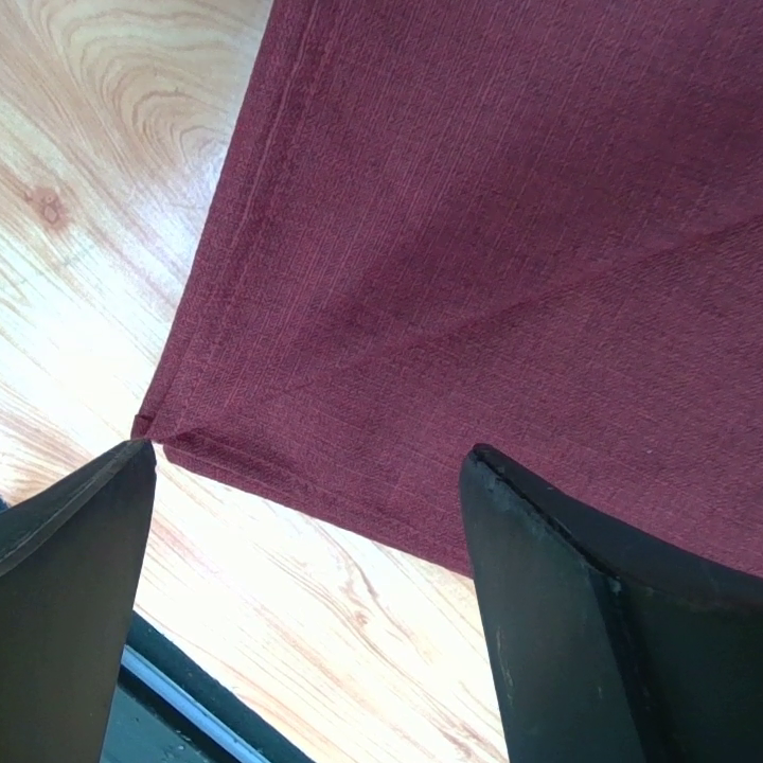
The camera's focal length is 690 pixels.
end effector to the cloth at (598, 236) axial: 7 cm
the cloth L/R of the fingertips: right
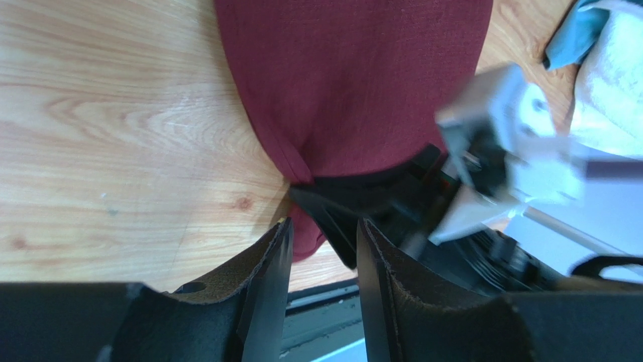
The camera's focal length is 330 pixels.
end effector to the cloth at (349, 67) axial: 15 cm
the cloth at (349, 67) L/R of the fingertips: right
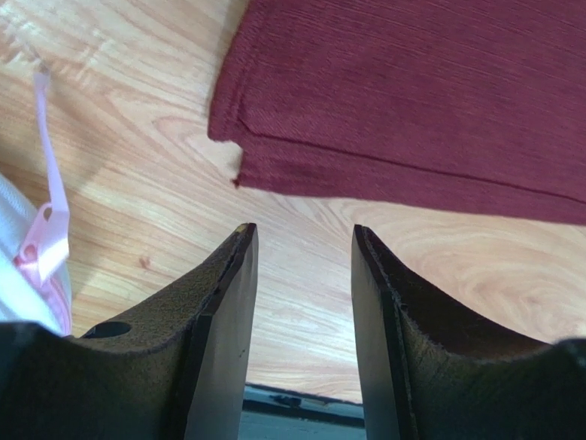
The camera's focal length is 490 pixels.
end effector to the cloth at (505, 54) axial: 7 cm
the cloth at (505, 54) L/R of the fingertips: right
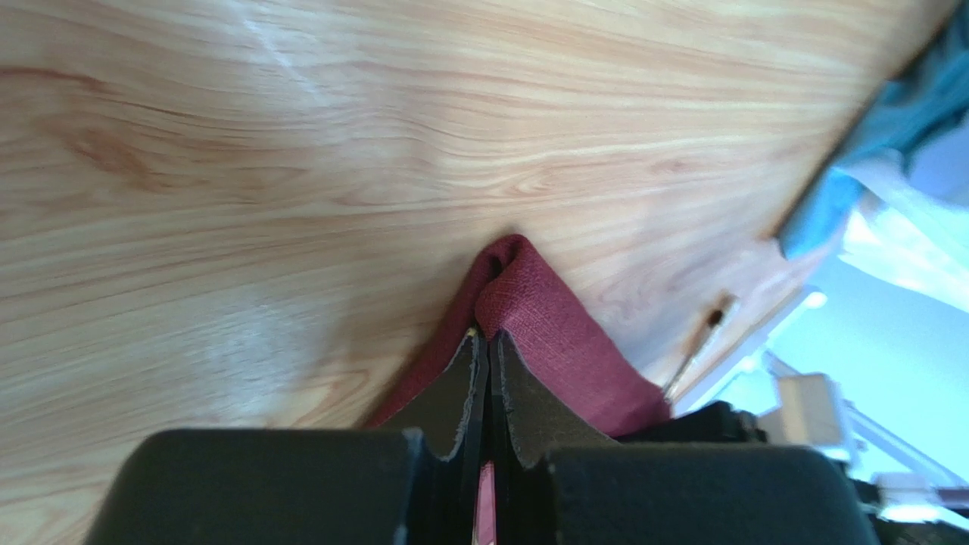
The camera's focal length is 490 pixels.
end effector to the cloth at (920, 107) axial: 23 cm
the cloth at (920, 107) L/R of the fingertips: right
